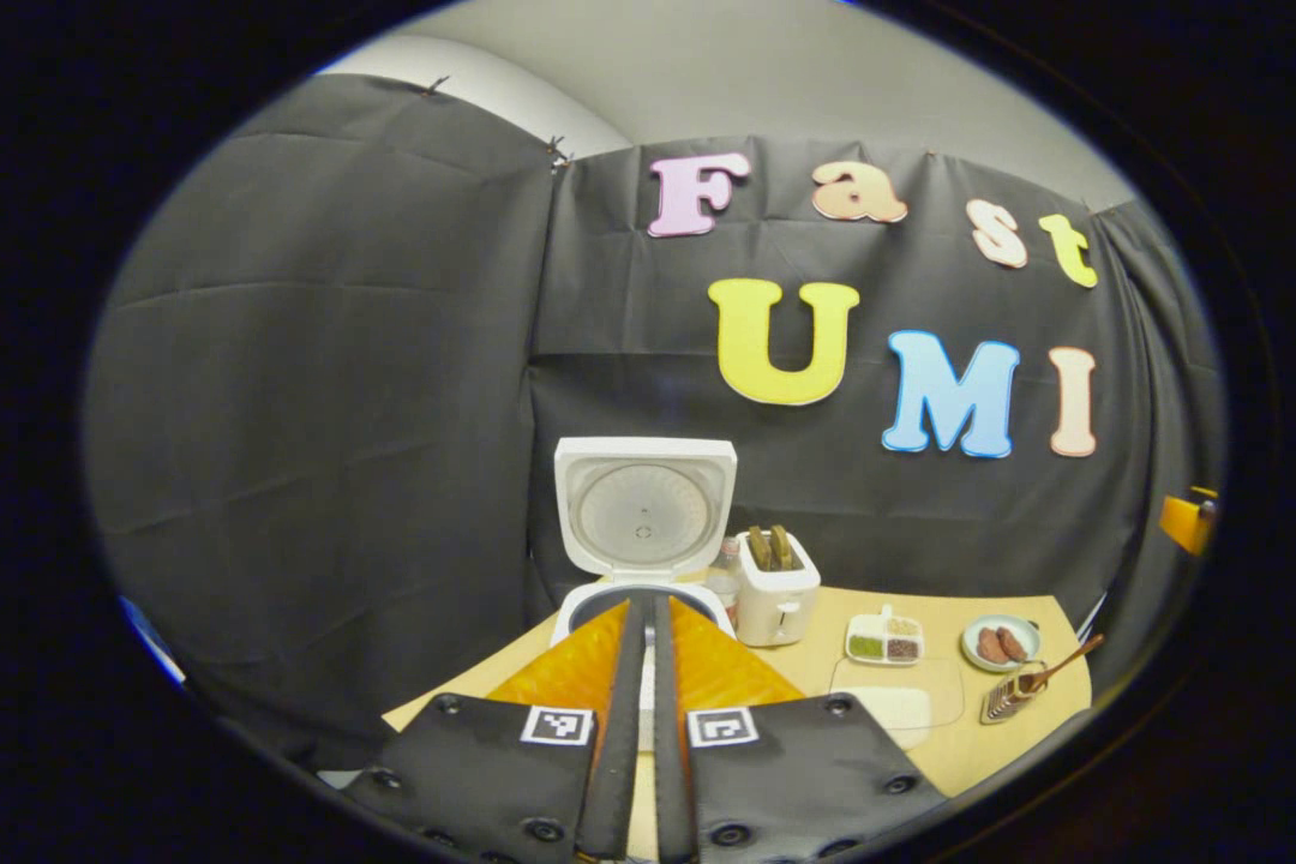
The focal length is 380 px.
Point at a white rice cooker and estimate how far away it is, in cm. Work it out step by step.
Position in the image: (645, 516)
Edges: (564, 540), (720, 542)
Apparent span = √((720 − 564)² + (542 − 540)²) = 156 px
Real span ≈ 25.9 cm
Distance from the camera = focal length × real span ÷ apparent span = 380 × 25.9 ÷ 156 = 63.1 cm
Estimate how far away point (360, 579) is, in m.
0.639
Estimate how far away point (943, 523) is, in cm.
76.4
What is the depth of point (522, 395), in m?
1.119
